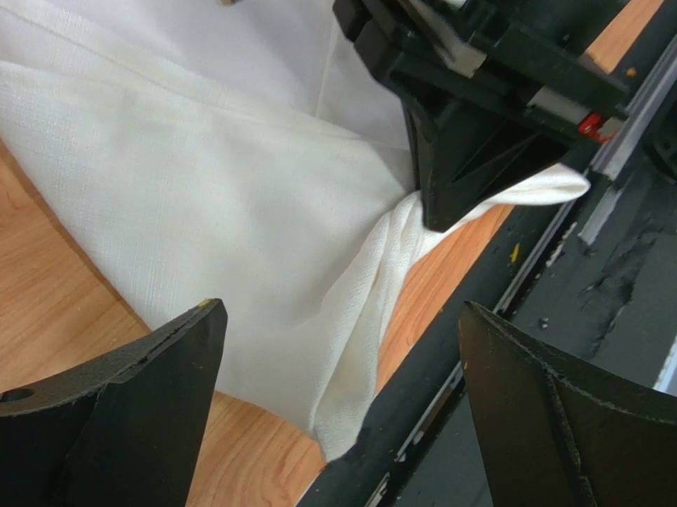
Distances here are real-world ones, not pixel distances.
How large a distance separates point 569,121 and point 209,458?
0.634 ft

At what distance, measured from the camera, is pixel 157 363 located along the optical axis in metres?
0.096

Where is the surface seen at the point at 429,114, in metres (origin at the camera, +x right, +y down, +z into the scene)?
(0.032, -0.049, 0.161)

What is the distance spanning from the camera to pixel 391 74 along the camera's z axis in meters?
0.139

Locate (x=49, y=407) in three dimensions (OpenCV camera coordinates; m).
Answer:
(-0.042, 0.022, 0.066)

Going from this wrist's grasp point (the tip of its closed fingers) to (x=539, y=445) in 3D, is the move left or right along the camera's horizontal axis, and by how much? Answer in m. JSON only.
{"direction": "right", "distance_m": 0.038}

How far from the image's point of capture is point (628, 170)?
0.325 meters

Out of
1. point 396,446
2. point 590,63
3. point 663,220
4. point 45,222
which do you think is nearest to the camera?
point 590,63

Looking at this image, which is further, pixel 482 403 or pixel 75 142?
pixel 75 142

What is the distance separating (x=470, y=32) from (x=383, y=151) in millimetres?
112

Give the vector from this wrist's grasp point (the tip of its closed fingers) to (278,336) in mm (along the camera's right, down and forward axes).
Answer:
(-26, 15, 48)

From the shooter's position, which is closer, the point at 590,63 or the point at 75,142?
the point at 590,63

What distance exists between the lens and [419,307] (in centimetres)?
24.2

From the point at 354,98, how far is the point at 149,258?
0.127 meters

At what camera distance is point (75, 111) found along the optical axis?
189 millimetres

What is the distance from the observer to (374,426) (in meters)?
0.241

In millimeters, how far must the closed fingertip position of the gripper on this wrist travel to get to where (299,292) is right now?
68

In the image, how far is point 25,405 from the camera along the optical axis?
0.068 metres

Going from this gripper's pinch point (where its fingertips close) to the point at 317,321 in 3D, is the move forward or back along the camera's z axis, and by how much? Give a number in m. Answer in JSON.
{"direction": "forward", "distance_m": 0.038}

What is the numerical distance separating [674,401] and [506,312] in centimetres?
20.0

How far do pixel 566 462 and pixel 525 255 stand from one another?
0.240 m

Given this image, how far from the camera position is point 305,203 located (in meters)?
0.218

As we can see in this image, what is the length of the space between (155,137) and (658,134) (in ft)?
1.127

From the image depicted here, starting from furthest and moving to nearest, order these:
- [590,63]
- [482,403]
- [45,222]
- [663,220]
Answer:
[663,220]
[45,222]
[590,63]
[482,403]

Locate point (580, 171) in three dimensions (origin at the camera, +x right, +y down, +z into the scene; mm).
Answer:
(168, -57, 316)

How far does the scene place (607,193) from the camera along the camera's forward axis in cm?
31.3

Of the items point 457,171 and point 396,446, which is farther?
point 396,446
